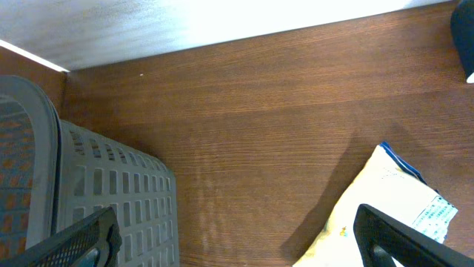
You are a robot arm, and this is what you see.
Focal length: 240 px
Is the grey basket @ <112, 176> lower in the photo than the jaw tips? no
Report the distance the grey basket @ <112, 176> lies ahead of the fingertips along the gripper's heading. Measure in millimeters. 159 millimeters
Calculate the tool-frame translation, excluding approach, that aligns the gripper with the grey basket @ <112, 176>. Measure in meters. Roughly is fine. left by 0.15 meters, down by 0.10 meters
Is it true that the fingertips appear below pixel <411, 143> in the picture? yes
